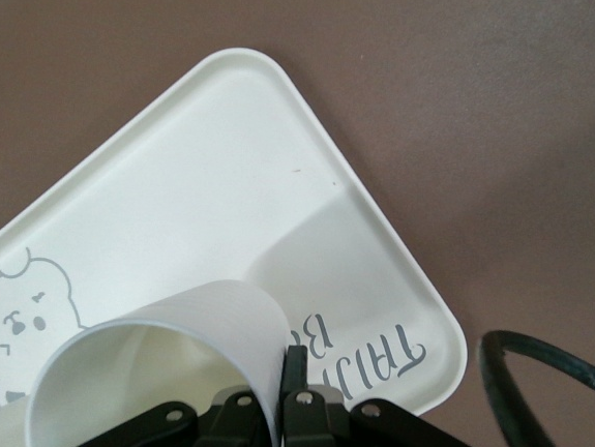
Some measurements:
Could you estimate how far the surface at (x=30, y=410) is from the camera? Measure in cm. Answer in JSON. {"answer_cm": 12.2}
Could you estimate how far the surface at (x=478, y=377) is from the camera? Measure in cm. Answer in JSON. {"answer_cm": 21.0}
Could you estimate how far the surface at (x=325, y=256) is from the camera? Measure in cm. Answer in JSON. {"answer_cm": 22.1}
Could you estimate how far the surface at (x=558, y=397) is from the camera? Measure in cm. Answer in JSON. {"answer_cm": 20.4}
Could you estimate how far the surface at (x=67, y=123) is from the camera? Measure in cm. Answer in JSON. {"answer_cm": 24.5}
